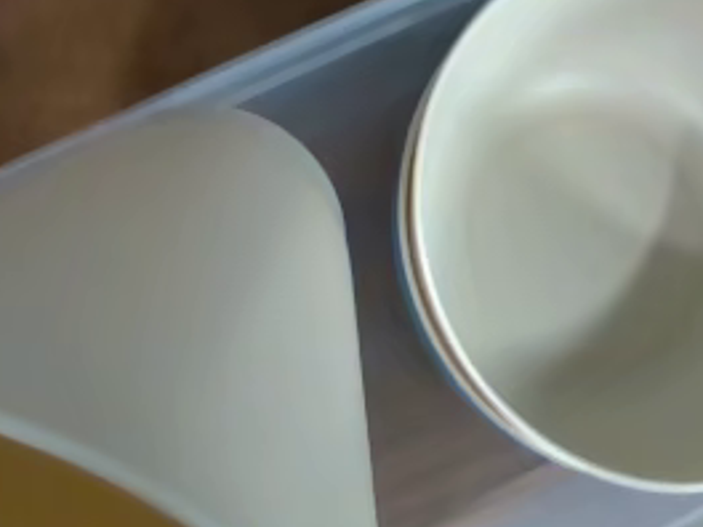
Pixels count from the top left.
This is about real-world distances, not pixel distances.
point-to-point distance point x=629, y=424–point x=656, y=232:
0.078 meters
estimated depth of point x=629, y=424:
0.290 meters
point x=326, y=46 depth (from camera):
0.265 meters
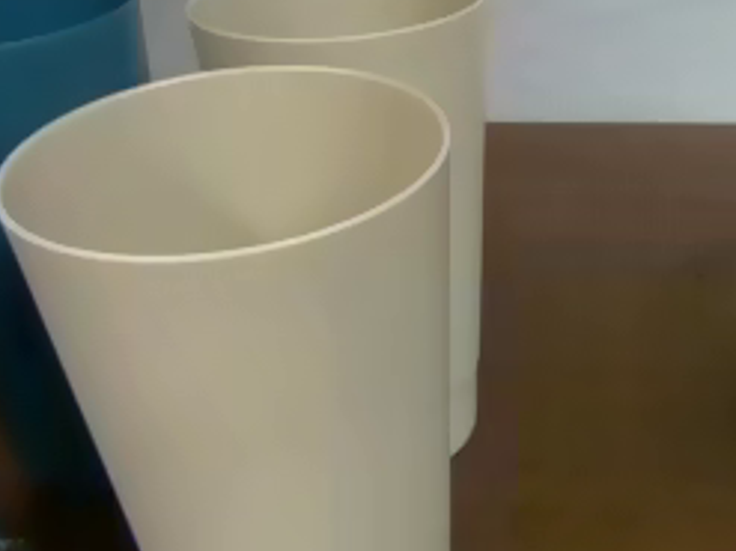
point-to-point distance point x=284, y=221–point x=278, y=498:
0.082 meters
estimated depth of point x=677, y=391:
0.378 meters
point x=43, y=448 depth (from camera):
0.354 meters
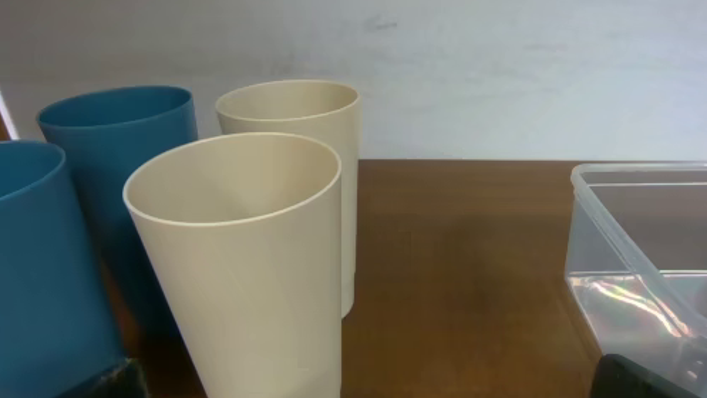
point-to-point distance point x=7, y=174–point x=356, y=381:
0.234 meters
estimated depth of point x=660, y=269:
0.381 meters
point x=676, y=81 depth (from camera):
0.554 meters
